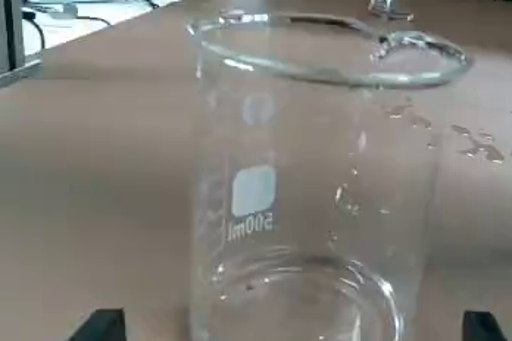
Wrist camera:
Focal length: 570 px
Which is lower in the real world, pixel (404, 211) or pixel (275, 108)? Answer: It's pixel (404, 211).
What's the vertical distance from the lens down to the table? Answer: It's 15.9 cm up.
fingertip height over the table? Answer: The drop is 5.5 cm.
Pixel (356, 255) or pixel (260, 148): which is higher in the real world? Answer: Pixel (260, 148) is higher.
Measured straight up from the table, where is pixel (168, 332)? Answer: Its height is 0.0 cm.
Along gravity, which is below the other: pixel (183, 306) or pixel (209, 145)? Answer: Pixel (183, 306) is lower.
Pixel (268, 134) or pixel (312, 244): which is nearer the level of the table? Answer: It's pixel (312, 244).
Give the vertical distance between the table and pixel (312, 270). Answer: Its height is 4.2 cm.
